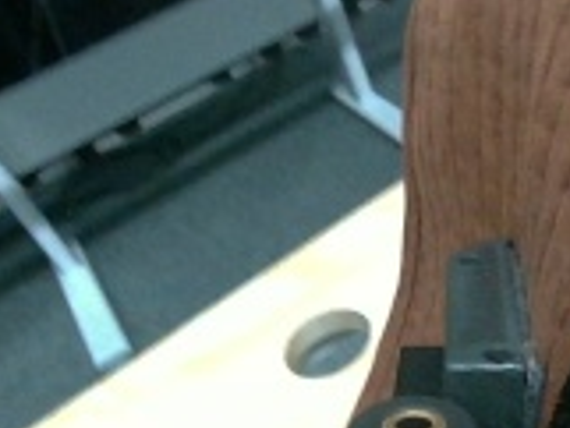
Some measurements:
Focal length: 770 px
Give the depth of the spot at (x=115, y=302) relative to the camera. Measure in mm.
Somewhere near 1667 millimetres.
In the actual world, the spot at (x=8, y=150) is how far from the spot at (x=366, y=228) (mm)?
It comes to 1303 millimetres.
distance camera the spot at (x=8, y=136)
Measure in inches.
Looks like 64.8 inches.
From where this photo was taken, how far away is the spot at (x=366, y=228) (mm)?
Around 489 millimetres.
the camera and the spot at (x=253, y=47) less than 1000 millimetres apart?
No
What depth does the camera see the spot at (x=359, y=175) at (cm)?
Its depth is about 169.2 centimetres.
